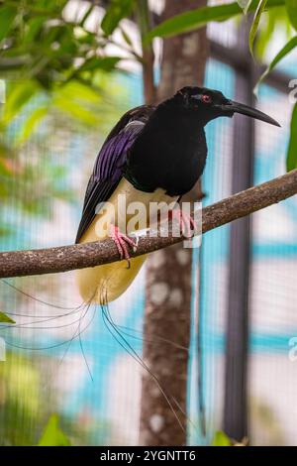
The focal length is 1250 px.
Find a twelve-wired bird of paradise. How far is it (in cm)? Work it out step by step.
Location: (148, 174)
Opposite edges: (78, 285), (203, 88)
Apparent size = √((203 − 78)² + (285 − 88)²) = 233 px
Actual size ≈ 24.5 cm
Distance = focal length × actual size ÷ apparent size = 1250 × 24.5 ÷ 233 = 131.4 cm
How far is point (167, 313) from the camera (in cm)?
177.3
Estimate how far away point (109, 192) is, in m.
1.37
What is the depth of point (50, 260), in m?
1.28
